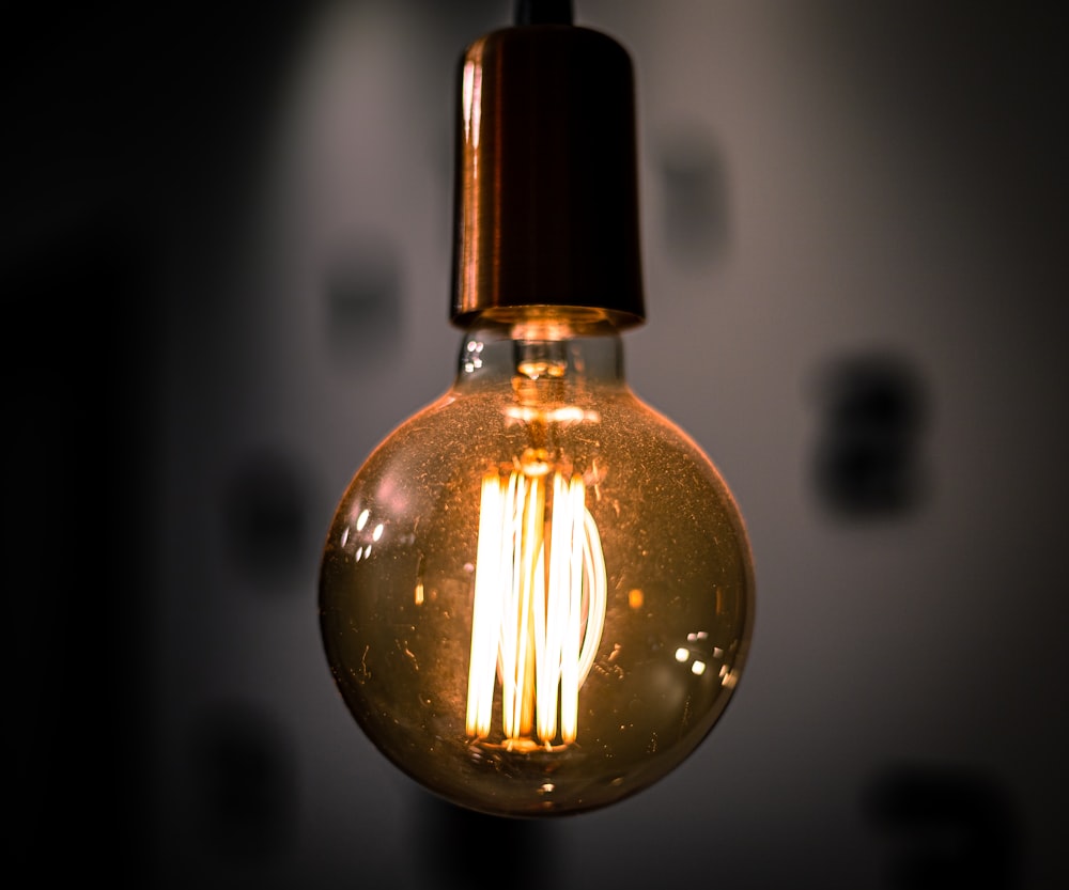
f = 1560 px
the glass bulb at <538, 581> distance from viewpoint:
33.2cm
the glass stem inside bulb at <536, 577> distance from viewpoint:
33.3cm
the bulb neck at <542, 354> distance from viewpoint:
35.7cm
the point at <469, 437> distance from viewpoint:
33.7cm
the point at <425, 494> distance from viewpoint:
33.2cm
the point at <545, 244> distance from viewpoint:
34.0cm
